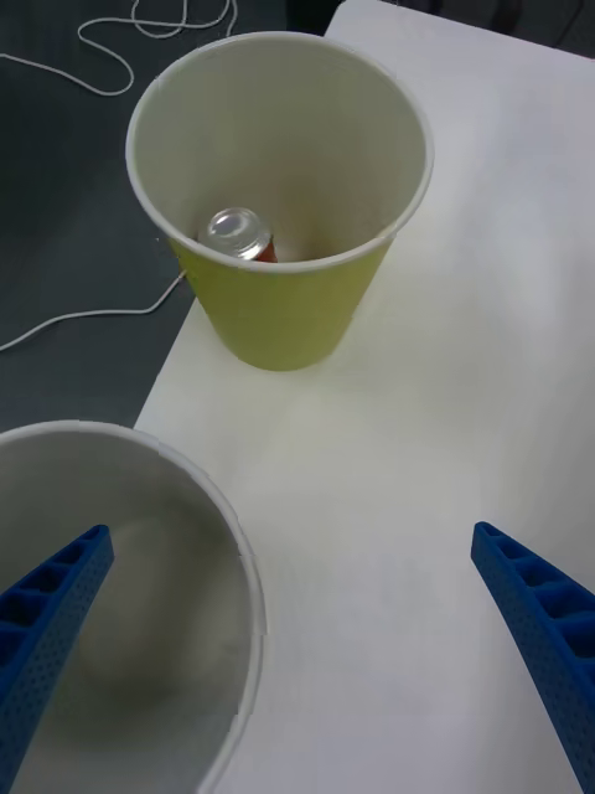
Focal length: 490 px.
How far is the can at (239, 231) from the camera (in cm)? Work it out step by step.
True size ≈ 5.1 cm
Edge pixels: (207, 223), (272, 241)
Size in the image = √((272 - 207)² + (241 - 223)²) = 67 px
Distance from the camera = focal length × true size / size in the image = 490 × 5.1 / 67 = 37.3 cm
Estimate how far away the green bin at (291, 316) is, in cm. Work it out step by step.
True size ≈ 21.8 cm
Edge pixels: (213, 44), (362, 297)
Size in the image = √((362 - 213)² + (297 - 44)²) = 294 px
Distance from the camera = focal length × true size / size in the image = 490 × 21.8 / 294 = 36.3 cm
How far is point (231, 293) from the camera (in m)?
0.35
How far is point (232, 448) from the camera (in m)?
0.50
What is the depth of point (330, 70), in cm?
37.2
